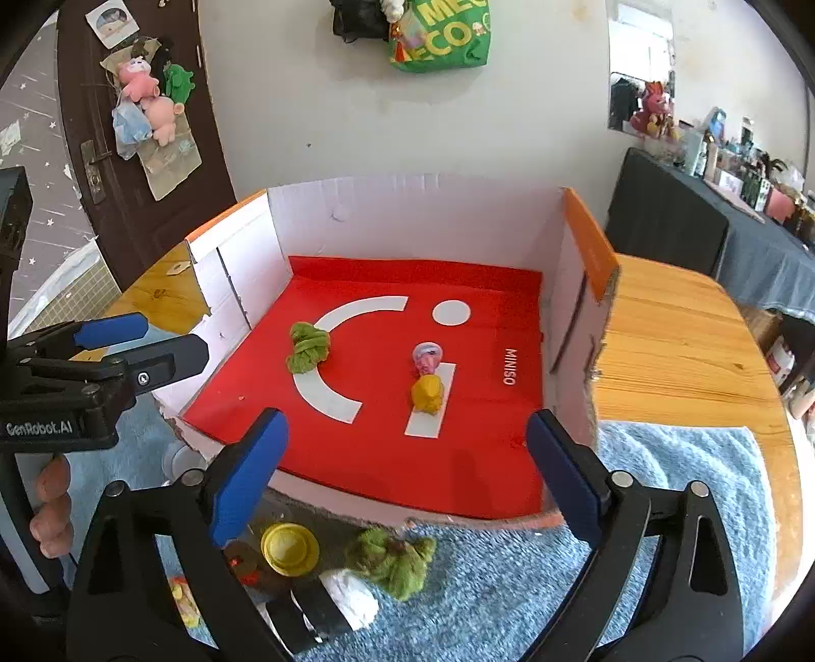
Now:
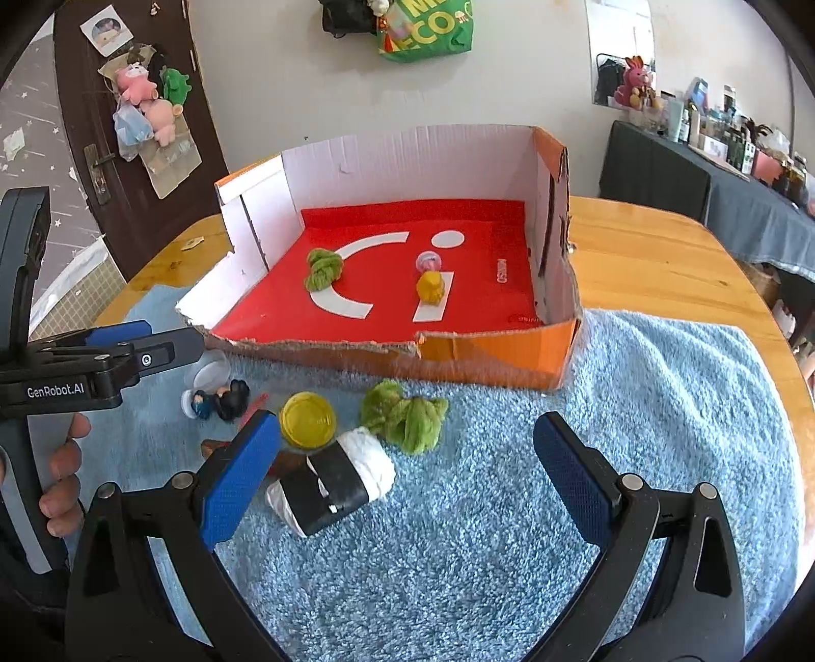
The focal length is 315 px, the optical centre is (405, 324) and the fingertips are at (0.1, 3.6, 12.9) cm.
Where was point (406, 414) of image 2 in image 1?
[391, 572]
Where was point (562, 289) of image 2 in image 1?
[578, 428]
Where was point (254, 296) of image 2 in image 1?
[233, 365]
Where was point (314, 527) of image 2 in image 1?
[301, 651]
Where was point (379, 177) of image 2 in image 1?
[378, 229]
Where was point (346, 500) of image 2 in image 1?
[330, 632]
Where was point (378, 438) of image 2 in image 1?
[362, 580]
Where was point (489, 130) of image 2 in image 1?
[511, 188]
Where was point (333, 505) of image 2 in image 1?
[318, 636]
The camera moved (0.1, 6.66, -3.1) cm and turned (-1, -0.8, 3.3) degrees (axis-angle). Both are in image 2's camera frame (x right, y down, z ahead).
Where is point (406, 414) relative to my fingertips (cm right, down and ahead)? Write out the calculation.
Match in image 1: (391, 572)
Lens distortion: too large to triangulate
Depth by eye ≈ 14.0 cm
Right of the camera = (x - centre x) * depth / focal length = (406 - 405) * 14.0 / 315 = 0.0 cm
Down from the camera = (y - centre y) * depth / focal length = (414 - 324) * 14.0 / 315 = 4.0 cm
From the fingertips = (right, down, depth) - fingertips = (0.0, 4.0, 14.0) - (0.1, 3.6, 12.9) = (-0.1, 0.4, 1.1) cm
Would the fingertips close on that exact spot? maybe
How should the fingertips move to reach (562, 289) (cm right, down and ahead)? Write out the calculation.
Match in image 1: (578, 428)
Lens distortion: too large to triangulate
Depth by eye ≈ 16.6 cm
Right of the camera ≈ 9.1 cm
Down from the camera ≈ -2.1 cm
From the fingertips = (right, down, depth) - fingertips = (9.1, -2.1, 16.6) - (0.1, 3.6, 12.9) = (9.0, -5.7, 3.7) cm
Would the fingertips close on that exact spot? no
